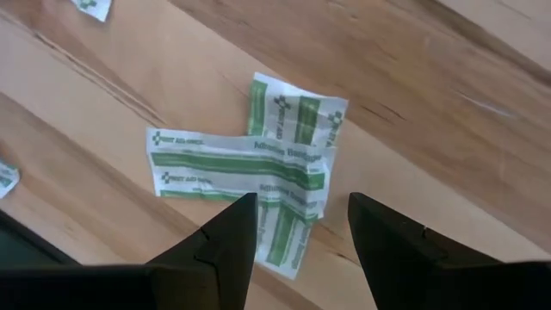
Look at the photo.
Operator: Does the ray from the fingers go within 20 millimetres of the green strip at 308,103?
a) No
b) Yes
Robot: a) No
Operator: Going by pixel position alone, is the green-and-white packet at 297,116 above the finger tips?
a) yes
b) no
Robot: a) yes
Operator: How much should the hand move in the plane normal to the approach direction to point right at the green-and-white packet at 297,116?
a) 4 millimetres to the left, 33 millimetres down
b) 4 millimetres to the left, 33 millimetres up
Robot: b) 4 millimetres to the left, 33 millimetres up
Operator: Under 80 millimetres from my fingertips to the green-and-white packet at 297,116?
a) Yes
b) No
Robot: a) Yes
